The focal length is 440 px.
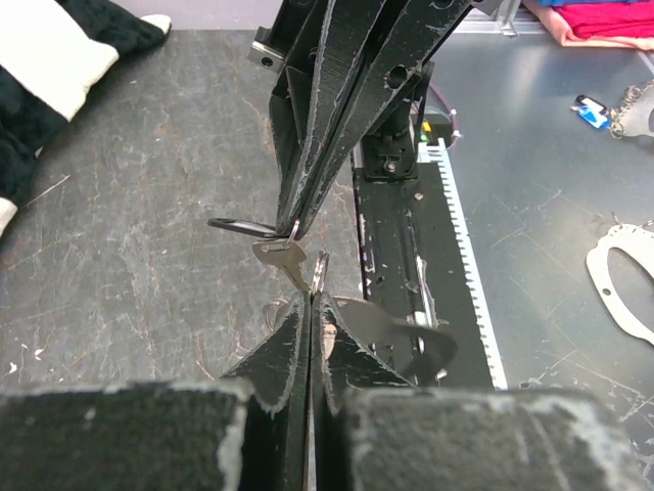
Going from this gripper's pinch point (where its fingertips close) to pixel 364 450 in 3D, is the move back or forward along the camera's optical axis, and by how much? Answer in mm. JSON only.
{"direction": "back", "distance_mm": 116}

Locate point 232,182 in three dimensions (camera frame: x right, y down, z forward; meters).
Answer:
(-0.121, -0.081, 0.564)

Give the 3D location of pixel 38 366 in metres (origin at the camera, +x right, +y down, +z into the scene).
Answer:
(-0.282, 0.118, 0.421)

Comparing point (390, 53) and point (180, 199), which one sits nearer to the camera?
point (390, 53)

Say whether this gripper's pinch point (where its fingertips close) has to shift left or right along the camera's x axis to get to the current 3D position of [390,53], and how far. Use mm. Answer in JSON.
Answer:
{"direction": "right", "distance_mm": 30}

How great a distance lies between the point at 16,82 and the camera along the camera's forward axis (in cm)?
49.4

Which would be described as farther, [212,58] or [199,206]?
[212,58]

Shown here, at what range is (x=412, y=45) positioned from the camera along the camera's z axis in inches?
6.79

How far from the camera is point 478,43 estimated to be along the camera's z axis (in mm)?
764

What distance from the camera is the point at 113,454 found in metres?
0.03

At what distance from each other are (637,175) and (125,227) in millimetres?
664

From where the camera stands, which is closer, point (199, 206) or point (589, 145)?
point (199, 206)

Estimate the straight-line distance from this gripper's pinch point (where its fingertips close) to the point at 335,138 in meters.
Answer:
0.07

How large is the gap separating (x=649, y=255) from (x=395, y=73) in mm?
488

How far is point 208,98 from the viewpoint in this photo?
656 millimetres

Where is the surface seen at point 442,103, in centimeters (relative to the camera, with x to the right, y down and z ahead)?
(17.3, -21.1, 66.2)

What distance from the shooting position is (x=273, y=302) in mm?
471

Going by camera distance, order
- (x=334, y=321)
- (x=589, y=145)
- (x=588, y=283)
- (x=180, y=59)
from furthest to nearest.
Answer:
(x=180, y=59)
(x=589, y=145)
(x=588, y=283)
(x=334, y=321)

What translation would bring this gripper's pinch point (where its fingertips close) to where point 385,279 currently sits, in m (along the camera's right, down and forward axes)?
(0.070, 0.019, 0.342)

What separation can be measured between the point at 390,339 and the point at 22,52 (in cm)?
53.3

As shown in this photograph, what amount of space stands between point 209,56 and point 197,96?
103mm

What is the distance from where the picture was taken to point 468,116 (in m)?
0.65

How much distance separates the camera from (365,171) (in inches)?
22.55

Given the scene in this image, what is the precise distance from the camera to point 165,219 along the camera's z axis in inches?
20.76

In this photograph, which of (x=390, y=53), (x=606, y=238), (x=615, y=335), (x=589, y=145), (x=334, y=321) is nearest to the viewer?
(x=334, y=321)

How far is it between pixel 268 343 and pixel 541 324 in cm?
43.9

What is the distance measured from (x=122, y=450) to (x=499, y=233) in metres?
0.55
